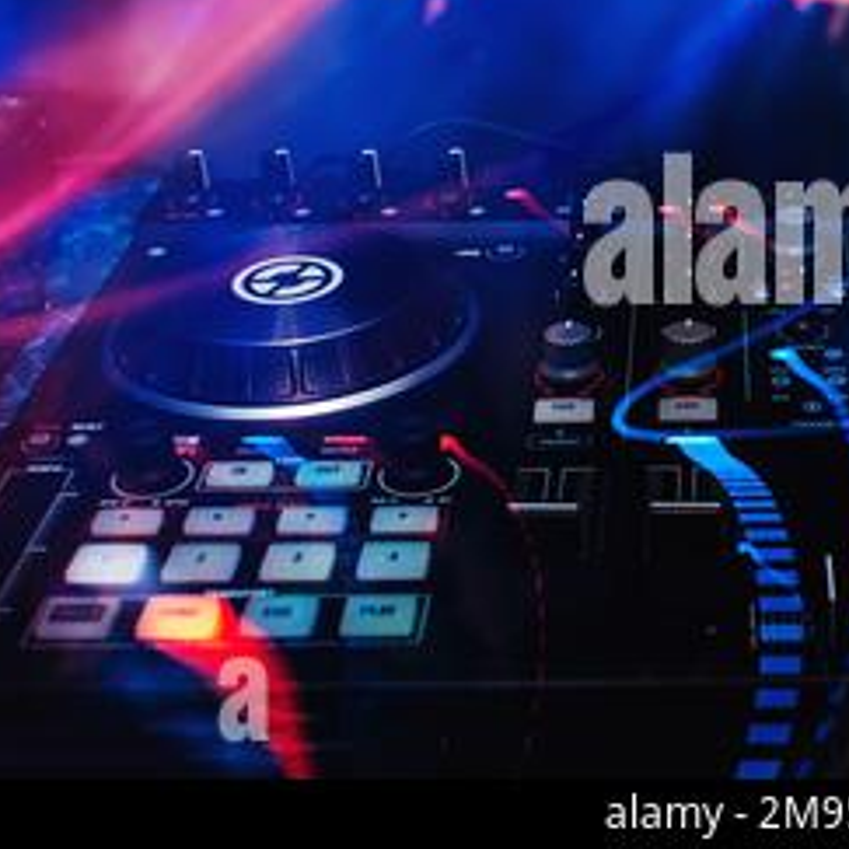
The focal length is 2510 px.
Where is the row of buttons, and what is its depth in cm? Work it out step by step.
Pixel: (225, 623)
Edge pixels: (36, 620), (424, 613)
Size in the image = √((424 − 36)² + (620 − 613)²) = 388 px
Real size ≈ 13.3 cm
Distance = focal length × real size / size in the image = 2510 × 13.3 / 388 = 86.0 cm
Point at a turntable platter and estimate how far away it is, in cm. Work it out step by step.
Pixel: (288, 326)
Edge pixels: (106, 347), (473, 309)
Size in the image = √((473 − 106)² + (347 − 309)²) = 369 px
Real size ≈ 14.6 cm
Distance = focal length × real size / size in the image = 2510 × 14.6 / 369 = 99.3 cm
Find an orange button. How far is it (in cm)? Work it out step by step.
Pixel: (179, 620)
Edge pixels: (138, 623), (221, 616)
Size in the image = √((221 − 138)² + (623 − 616)²) = 83 px
Real size ≈ 2.9 cm
Distance = focal length × real size / size in the image = 2510 × 2.9 / 83 = 87.7 cm
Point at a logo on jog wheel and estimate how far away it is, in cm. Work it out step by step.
Pixel: (288, 281)
Edge pixels: (232, 288), (340, 274)
Size in the image = √((340 − 232)² + (288 − 274)²) = 109 px
Real size ≈ 4.4 cm
Distance = focal length × real size / size in the image = 2510 × 4.4 / 109 = 101.3 cm
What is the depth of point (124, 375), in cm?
99.1
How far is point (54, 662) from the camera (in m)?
0.845
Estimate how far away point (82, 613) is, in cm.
86.3
